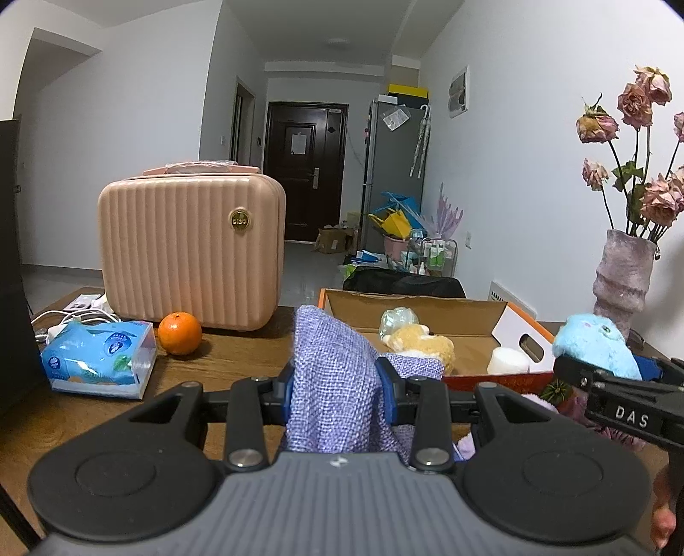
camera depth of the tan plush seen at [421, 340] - 15 in.
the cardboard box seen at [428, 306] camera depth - 20 in.
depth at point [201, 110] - 85 in.
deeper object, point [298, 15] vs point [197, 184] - Point [298, 15].
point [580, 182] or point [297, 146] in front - Point [580, 182].
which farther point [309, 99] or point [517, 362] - Point [309, 99].
